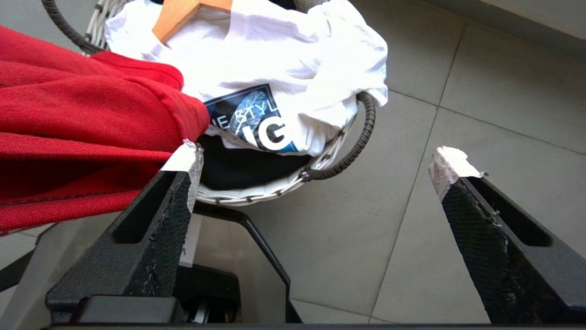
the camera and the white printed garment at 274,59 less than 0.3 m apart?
No
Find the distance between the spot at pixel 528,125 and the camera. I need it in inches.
32.3 in
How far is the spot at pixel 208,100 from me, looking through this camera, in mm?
385 mm
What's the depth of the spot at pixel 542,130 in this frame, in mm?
825 mm
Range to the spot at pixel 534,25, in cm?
70.4 cm
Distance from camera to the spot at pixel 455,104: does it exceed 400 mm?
Yes
